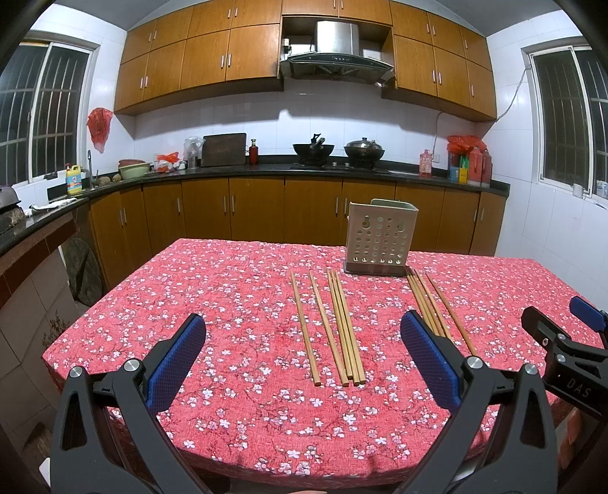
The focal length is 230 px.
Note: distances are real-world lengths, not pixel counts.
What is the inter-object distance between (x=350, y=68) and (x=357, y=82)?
0.34 metres

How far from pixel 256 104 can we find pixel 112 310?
205.3 centimetres

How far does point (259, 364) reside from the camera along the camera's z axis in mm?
248

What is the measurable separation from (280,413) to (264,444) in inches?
1.53

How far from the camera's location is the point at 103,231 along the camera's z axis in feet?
3.62

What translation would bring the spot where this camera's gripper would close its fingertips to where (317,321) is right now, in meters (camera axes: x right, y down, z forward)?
(0.020, 0.074, 0.199)

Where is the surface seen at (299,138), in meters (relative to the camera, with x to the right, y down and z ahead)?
(-0.033, -0.950, 1.916)

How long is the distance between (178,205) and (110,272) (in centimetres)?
71.3

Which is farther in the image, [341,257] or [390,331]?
[341,257]

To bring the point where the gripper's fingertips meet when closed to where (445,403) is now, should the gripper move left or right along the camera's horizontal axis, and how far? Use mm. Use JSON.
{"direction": "right", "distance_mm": 51}

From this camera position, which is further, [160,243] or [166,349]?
[160,243]

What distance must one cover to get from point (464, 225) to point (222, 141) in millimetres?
2215

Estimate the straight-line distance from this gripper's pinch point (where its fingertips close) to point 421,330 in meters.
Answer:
0.07

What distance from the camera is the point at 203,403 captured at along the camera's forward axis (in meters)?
0.19

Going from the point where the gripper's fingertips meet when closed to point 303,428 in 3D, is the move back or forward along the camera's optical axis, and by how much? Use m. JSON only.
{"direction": "forward", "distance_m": 0.042}

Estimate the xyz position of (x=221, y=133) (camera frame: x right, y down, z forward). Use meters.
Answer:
(-0.751, -1.041, 1.889)

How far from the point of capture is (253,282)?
1.395 ft

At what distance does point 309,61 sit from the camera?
51.76 inches

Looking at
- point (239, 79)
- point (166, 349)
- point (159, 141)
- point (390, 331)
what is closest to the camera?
point (166, 349)

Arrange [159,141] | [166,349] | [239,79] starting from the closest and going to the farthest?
[166,349] < [239,79] < [159,141]

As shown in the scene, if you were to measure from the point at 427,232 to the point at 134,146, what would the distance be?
2.96 meters

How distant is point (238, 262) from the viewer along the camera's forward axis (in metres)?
0.50

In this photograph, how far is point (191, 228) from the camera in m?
1.62

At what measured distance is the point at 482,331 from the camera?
28.1 cm

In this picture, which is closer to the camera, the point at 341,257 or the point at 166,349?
the point at 166,349

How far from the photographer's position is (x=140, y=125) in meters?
1.81

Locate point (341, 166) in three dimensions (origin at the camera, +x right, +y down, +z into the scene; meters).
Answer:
(0.287, -0.599, 1.670)
